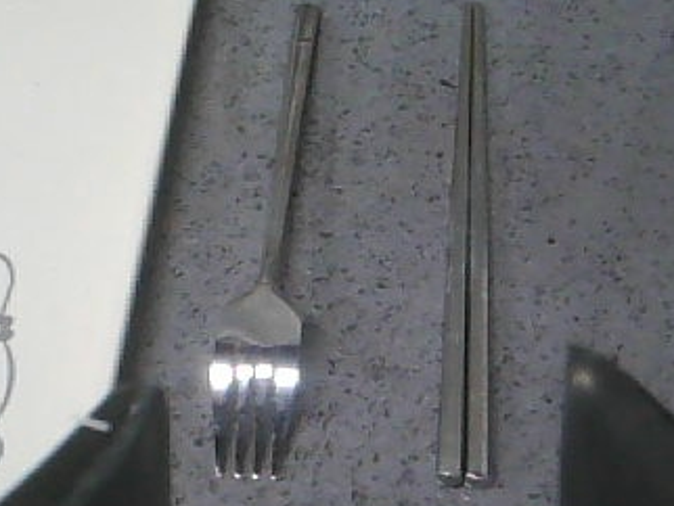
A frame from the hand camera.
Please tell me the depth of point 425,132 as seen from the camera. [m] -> About 0.345 m.
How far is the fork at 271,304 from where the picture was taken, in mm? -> It's 299 mm away.
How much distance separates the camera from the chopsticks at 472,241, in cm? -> That's 31.7 cm.
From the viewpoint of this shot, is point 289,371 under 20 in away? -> Yes.
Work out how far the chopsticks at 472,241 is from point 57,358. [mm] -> That's roughly 127 mm.
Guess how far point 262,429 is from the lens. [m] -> Maybe 0.283 m.
